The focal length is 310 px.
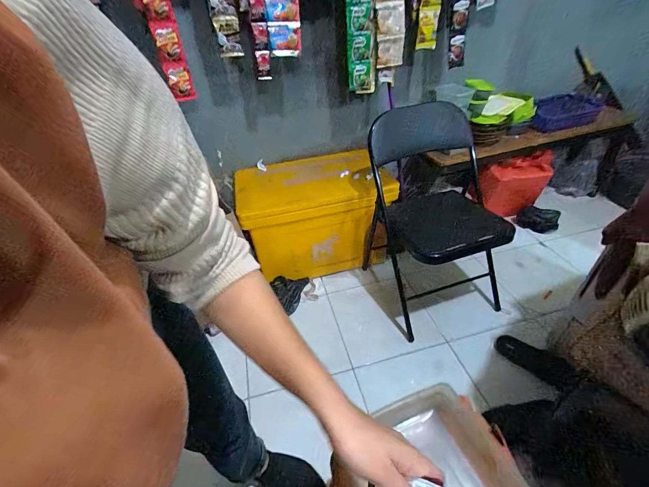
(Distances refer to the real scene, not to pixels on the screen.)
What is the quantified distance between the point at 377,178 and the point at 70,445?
1268mm

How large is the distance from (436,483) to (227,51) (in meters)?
1.429

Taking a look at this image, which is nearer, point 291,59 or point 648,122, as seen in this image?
point 291,59

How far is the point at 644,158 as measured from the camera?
169.2 cm

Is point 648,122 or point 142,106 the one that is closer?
point 142,106

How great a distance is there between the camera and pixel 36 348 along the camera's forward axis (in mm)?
168

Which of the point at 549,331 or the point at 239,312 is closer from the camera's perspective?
the point at 239,312

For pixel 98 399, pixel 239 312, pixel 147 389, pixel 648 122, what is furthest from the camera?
pixel 648 122

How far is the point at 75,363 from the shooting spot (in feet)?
0.636

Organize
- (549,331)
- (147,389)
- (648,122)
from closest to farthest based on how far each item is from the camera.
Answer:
(147,389) < (549,331) < (648,122)

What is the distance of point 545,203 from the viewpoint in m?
2.034

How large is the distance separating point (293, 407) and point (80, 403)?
109.2cm

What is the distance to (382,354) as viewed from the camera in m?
1.242

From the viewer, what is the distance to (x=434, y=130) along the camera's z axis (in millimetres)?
1227

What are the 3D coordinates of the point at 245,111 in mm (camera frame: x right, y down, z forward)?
(-381, -641, 1492)

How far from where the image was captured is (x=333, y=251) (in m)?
1.514

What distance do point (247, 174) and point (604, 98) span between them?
1876 mm

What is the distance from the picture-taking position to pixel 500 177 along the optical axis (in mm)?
1613

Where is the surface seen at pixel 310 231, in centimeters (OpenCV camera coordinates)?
(-6.4, -5.3, 140.9)

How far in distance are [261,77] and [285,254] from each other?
0.760 meters

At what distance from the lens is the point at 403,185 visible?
168.4cm

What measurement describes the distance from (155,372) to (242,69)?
1.314 meters

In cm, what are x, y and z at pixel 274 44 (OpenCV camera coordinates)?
(-19.8, -78.2, 120.8)
